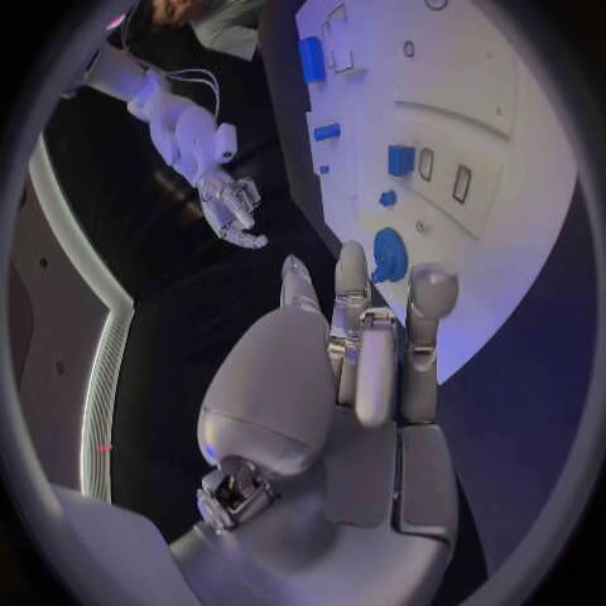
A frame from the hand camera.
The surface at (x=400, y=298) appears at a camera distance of 23.8 cm.
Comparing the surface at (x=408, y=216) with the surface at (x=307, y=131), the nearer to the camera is the surface at (x=408, y=216).
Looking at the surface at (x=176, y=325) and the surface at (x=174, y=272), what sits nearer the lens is the surface at (x=176, y=325).
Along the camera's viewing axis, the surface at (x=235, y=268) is 105.5 cm out.
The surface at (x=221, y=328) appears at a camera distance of 79.8 cm.
